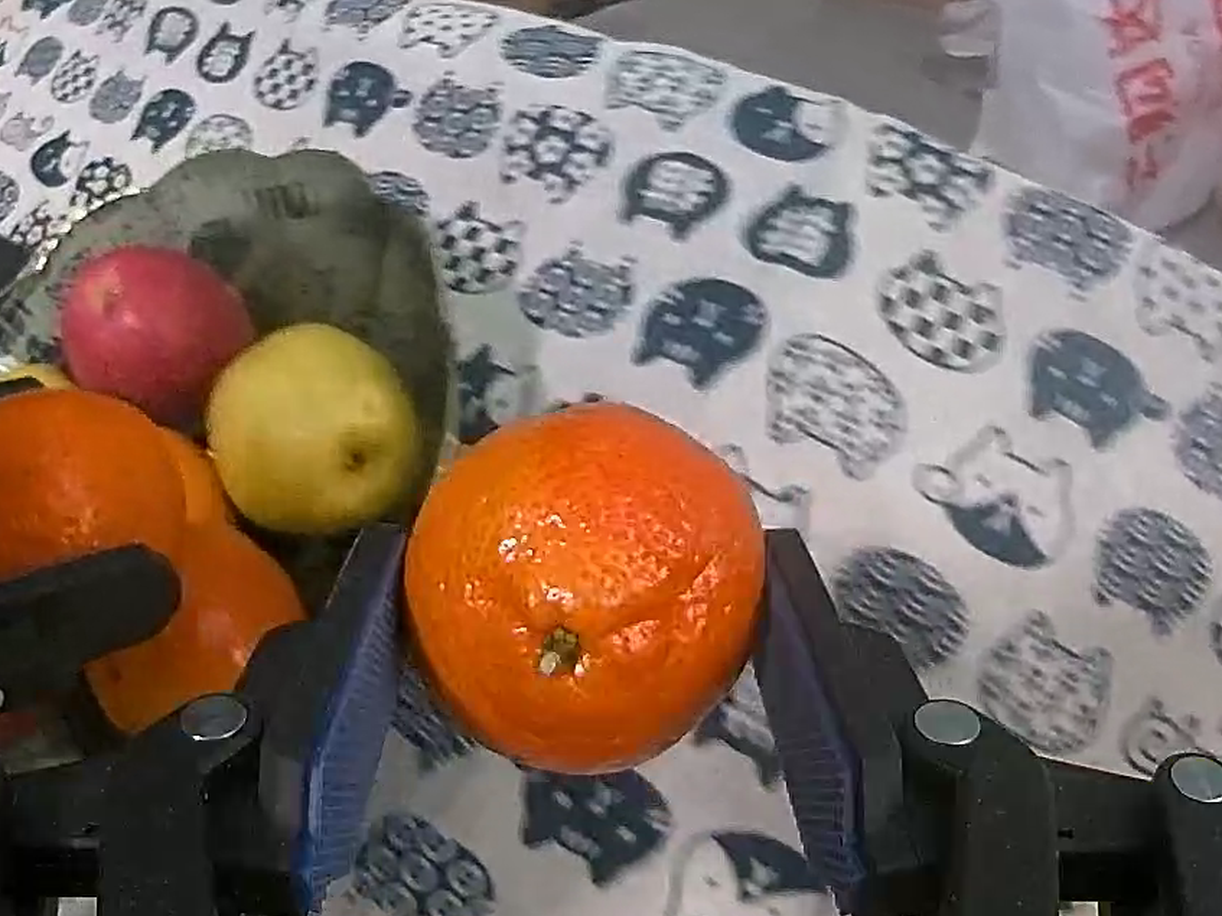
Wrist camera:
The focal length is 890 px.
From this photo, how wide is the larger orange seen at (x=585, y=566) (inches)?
1.7 inches

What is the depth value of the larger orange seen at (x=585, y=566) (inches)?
3.7 inches

